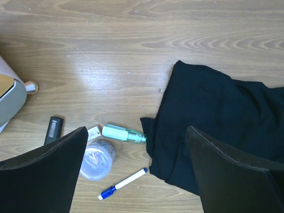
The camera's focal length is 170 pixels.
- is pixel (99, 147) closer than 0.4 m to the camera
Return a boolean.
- True
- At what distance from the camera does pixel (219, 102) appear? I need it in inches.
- 12.0 in.
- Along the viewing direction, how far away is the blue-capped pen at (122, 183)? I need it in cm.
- 33.9 cm.
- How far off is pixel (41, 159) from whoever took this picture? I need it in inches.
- 3.3 in.
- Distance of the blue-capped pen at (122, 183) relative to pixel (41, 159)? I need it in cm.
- 28.4 cm.
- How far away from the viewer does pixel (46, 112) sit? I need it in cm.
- 34.3 cm.
